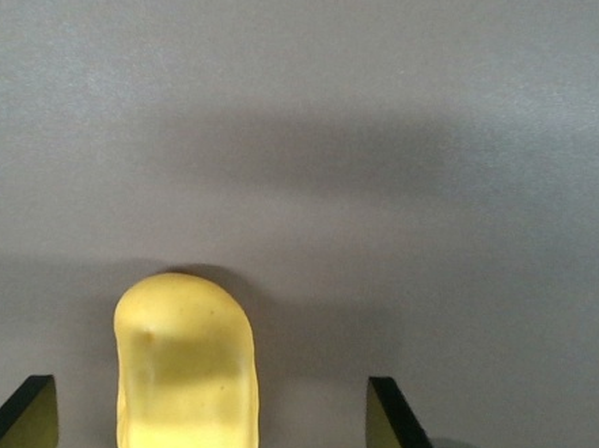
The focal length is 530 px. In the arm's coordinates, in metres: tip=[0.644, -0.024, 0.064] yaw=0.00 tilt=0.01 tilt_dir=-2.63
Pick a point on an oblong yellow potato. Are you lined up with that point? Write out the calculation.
Oblong yellow potato: at (189, 399)
Spot straight below the gripper: (214, 401)
Error right in the image: about -0.008 m
Error up in the image: about 0.001 m
Image right, in the arm's axes = (cos(yaw), sin(yaw)) = (cos(0.00), sin(0.00)) = (1.000, 0.000)
Image up, in the arm's axes = (-sin(yaw), cos(yaw)) = (0.000, 1.000)
Move = error right * image right + error up * image up = -0.008 * (1.000, 0.000) + 0.001 * (0.000, 1.000) = (-0.008, 0.001) m
New position = tip + move = (0.644, -0.024) + (-0.008, 0.001) = (0.636, -0.023) m
Length of the move = sqrt((-0.008)^2 + 0.001^2) = 0.008 m
Lined up (within 0.02 m)? 0.008 < 0.02, so yes
